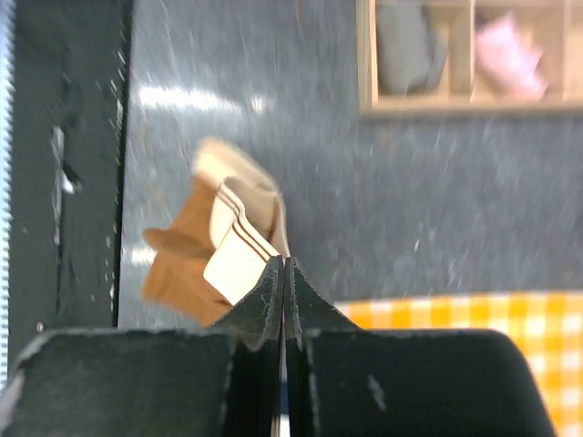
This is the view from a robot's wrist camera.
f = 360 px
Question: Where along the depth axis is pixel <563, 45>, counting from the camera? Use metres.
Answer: 0.40 m

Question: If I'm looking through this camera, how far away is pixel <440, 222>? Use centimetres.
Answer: 44 cm

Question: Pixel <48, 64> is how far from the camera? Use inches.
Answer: 15 in

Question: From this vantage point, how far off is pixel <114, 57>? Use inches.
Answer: 15 in

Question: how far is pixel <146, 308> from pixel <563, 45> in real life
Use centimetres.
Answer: 56 cm

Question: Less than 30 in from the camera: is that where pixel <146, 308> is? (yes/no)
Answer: yes

